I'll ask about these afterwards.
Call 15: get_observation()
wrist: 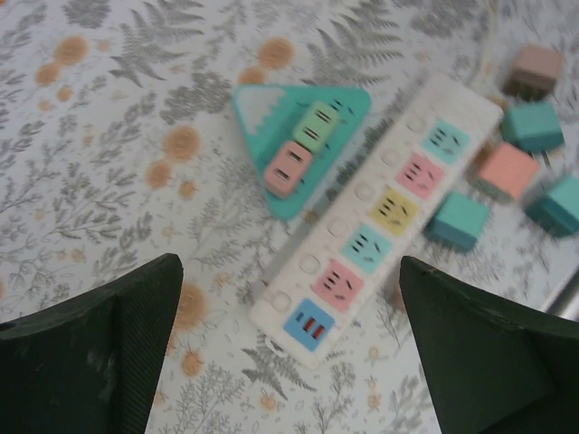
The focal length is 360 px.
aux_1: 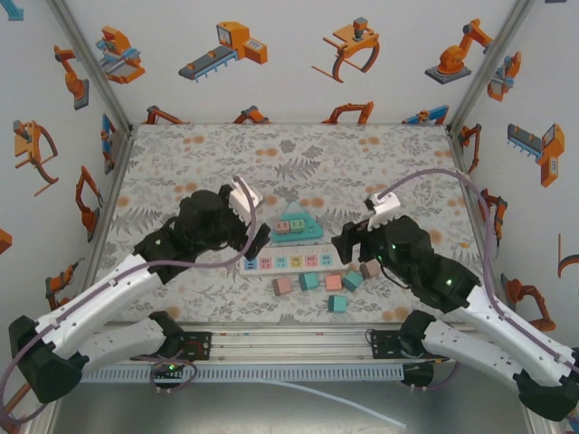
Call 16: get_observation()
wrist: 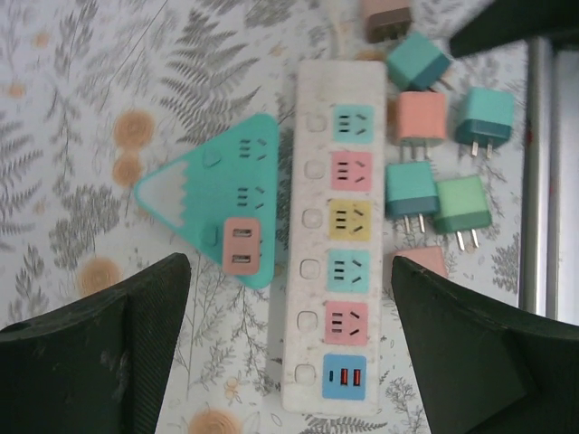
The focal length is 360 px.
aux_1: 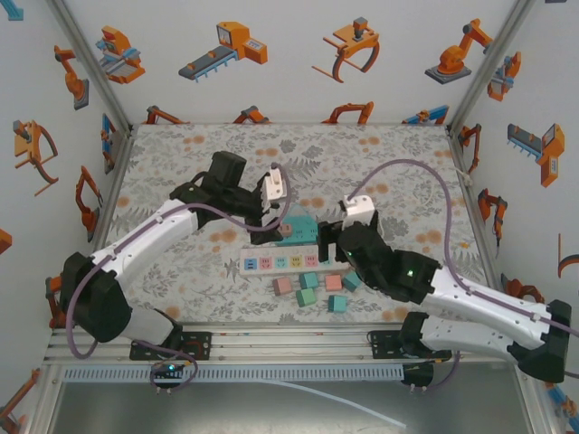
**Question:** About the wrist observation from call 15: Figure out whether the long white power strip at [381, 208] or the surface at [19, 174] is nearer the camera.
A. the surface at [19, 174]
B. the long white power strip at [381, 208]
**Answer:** B. the long white power strip at [381, 208]

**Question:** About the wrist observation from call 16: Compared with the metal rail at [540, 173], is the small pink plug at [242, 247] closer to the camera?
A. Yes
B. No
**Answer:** A. Yes

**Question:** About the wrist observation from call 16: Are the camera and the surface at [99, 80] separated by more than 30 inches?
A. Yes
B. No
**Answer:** B. No

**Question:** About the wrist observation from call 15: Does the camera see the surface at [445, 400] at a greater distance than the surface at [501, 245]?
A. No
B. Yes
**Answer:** A. No

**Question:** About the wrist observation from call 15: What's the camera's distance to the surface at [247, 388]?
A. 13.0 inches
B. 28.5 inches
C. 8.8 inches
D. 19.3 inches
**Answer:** A. 13.0 inches

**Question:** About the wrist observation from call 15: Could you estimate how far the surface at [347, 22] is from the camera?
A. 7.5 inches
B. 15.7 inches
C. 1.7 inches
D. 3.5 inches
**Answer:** B. 15.7 inches

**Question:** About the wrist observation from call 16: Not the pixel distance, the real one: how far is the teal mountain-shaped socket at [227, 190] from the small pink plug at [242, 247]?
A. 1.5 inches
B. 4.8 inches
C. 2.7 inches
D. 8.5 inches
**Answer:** C. 2.7 inches

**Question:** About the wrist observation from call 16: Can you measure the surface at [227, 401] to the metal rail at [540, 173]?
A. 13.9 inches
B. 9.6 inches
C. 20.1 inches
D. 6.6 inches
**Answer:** A. 13.9 inches

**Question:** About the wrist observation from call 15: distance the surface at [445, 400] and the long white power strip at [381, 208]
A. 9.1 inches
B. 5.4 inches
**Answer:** A. 9.1 inches

